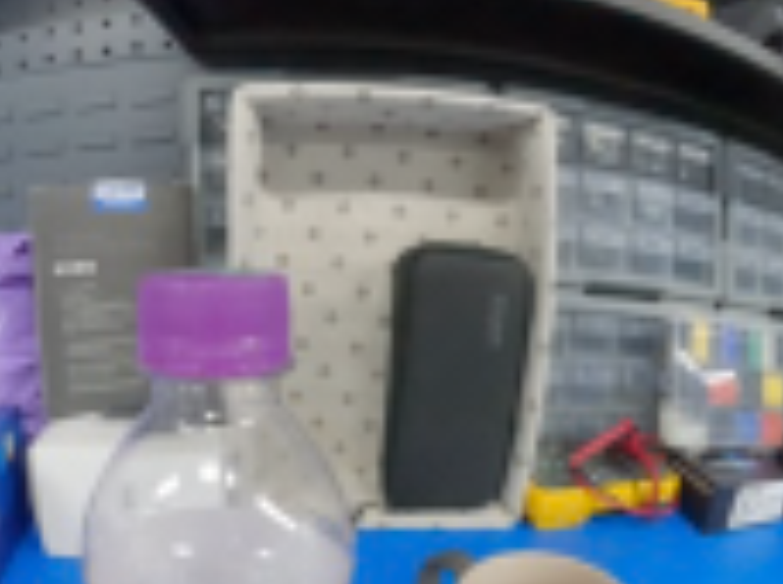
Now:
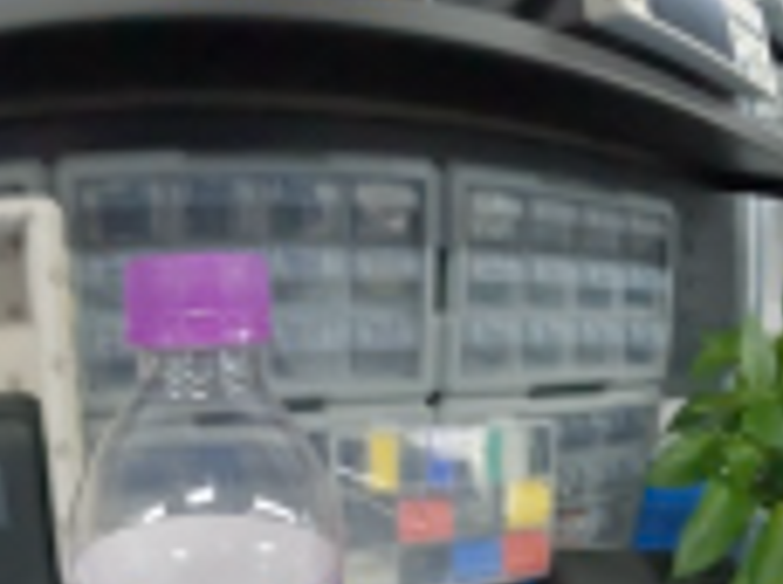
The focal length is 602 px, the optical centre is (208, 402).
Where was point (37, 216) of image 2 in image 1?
[544, 113]
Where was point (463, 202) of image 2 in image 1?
[734, 167]
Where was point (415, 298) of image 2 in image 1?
[710, 230]
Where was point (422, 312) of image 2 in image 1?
[714, 240]
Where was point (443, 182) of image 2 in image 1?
[723, 150]
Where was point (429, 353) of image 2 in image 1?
[718, 270]
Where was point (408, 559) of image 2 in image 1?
[712, 418]
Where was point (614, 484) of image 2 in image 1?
out of view
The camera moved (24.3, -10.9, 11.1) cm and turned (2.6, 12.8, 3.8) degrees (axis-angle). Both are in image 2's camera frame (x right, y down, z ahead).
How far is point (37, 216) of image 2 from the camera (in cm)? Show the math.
In image 1: (544, 113)
Lens distortion: too large to triangulate
Estimated depth: about 30.7 cm
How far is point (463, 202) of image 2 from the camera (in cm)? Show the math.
In image 1: (734, 167)
Lens distortion: too large to triangulate
Estimated depth: about 41.1 cm
